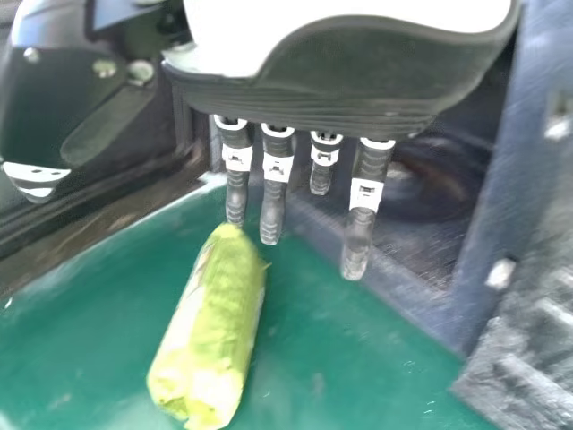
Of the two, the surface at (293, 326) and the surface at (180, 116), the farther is the surface at (180, 116).
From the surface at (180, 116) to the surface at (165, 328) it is 9 inches.
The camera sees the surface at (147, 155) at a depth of 13 inches.
